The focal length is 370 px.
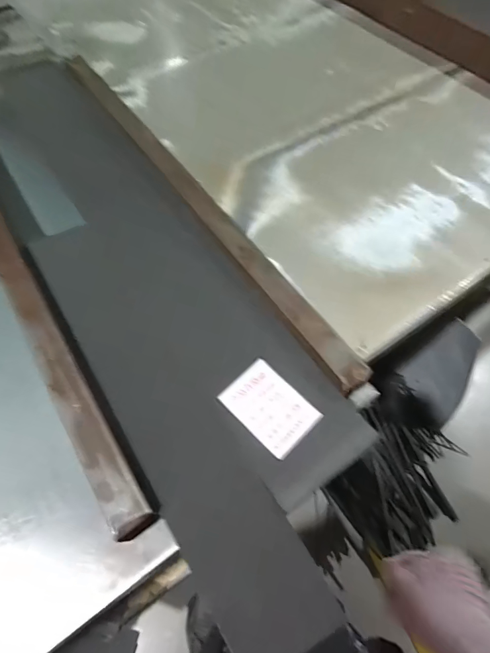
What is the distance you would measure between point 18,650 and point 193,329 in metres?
0.438

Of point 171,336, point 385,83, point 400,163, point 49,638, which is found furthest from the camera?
point 385,83

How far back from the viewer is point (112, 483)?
389 mm

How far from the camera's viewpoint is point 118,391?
1.879ft

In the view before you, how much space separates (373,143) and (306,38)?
1.407ft

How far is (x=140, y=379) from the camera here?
592mm

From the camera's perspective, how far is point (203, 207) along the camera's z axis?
580 mm

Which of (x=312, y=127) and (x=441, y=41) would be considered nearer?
(x=312, y=127)

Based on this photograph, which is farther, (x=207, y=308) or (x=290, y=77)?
(x=290, y=77)

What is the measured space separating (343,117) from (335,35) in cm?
35.3

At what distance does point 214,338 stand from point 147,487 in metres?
0.293

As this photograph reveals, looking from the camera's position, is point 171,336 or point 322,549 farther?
point 322,549

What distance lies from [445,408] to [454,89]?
0.916 meters

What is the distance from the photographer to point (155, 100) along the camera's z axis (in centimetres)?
88.0

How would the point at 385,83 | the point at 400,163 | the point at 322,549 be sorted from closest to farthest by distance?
the point at 400,163 < the point at 385,83 < the point at 322,549

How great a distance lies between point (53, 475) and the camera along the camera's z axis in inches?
18.53

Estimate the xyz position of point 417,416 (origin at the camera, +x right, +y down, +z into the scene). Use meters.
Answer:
(0.613, 0.319, 1.326)

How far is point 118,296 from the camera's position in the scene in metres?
0.572

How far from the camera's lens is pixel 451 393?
1.208 metres

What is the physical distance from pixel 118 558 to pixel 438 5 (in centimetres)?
133.9

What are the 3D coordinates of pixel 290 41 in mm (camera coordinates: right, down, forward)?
(122, -767, 1004)

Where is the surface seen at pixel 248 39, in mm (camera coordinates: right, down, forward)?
(10, -774, 1007)

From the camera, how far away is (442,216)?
67.6 cm
